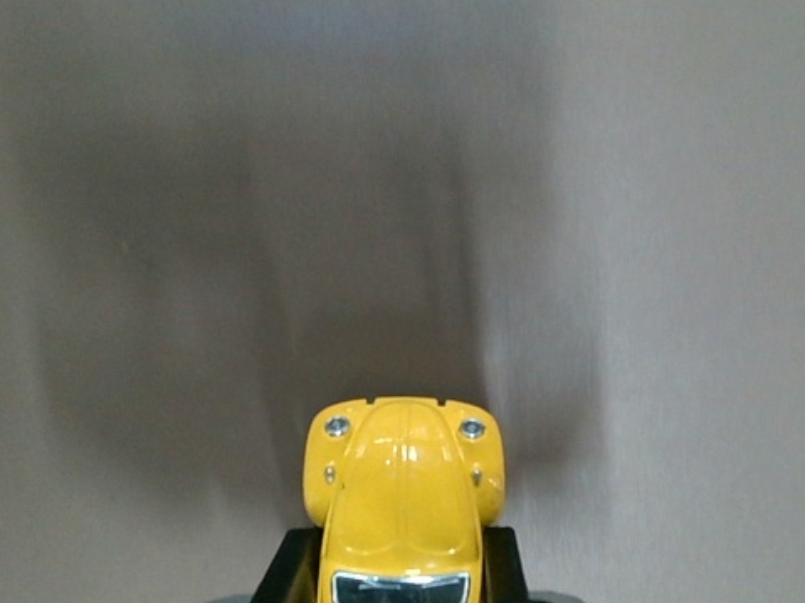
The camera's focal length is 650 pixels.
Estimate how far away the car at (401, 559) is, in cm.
13.6
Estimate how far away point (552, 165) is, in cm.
16.1
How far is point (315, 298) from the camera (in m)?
0.167
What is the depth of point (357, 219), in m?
0.164
